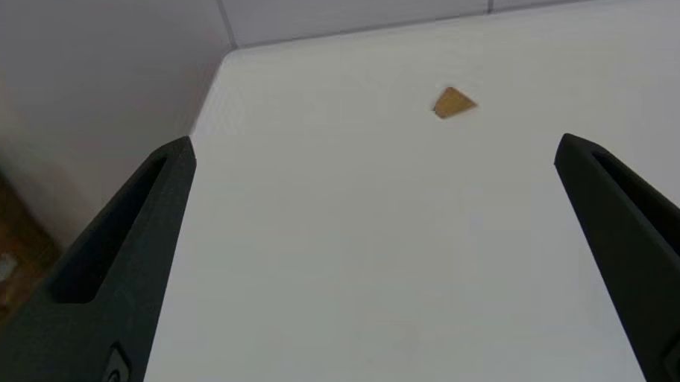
Looking through the camera, the spot at (x=214, y=6) is about 707 millimeters away.
The range from the camera to the spot at (x=126, y=336) is 79 millimeters.
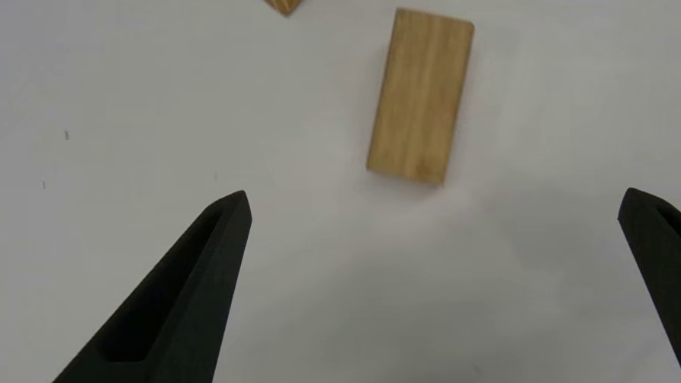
Looking through the camera, the spot at (x=573, y=267) is about 195 millimeters away.
The range from the camera to the spot at (x=175, y=54) is 227 millimeters.
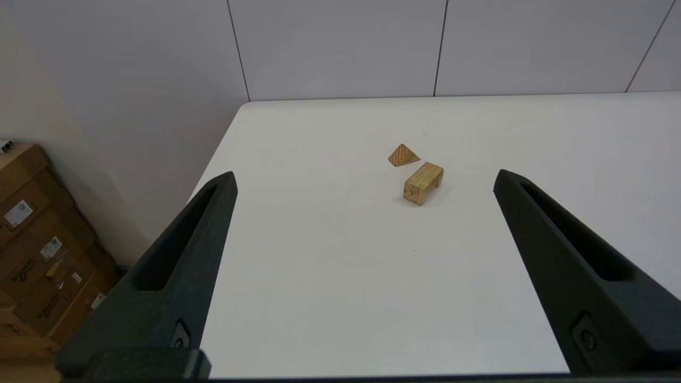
Looking through the camera, the spot at (x=537, y=33) is about 651 millimeters away.
The range from the camera to the spot at (x=73, y=157) is 887 millimeters.
